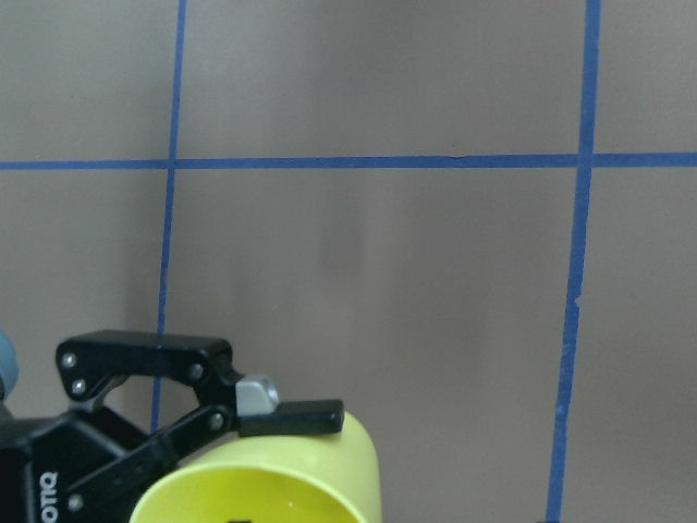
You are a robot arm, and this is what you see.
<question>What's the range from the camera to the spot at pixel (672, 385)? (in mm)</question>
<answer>Estimated at 348 mm.</answer>
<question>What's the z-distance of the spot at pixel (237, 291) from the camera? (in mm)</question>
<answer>Maybe 502 mm.</answer>
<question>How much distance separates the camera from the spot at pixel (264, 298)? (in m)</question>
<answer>Its depth is about 0.489 m.</answer>
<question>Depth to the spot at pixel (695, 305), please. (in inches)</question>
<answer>13.5 in.</answer>
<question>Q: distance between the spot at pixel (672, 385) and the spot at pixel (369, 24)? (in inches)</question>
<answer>Close to 14.7 in.</answer>
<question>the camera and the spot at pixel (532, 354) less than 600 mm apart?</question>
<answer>yep</answer>
